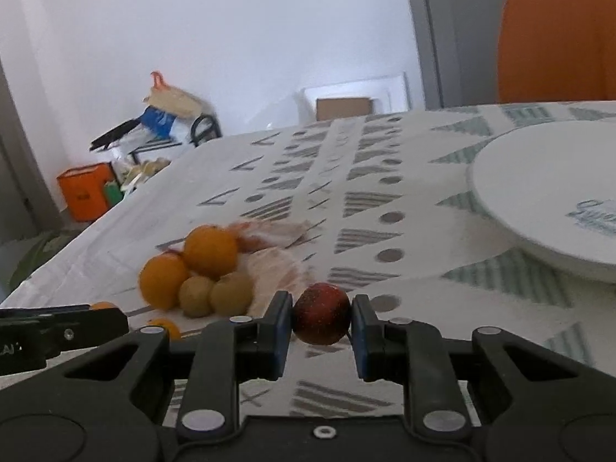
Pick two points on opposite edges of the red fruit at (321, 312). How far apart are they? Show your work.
Real size ≈ 2.0 cm
Opposite edges: (321, 283), (321, 345)
Apparent size = 345 - 283 = 62 px
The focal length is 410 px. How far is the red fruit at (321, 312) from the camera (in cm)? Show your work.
Depth = focal length × real size / apparent size = 410 × 2.0 / 62 = 13.2 cm
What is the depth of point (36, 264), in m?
2.04
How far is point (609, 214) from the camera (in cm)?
24.7
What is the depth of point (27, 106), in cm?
213.2
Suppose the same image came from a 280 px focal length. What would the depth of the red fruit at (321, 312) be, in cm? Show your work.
Depth = focal length × real size / apparent size = 280 × 2.0 / 62 = 9.0 cm
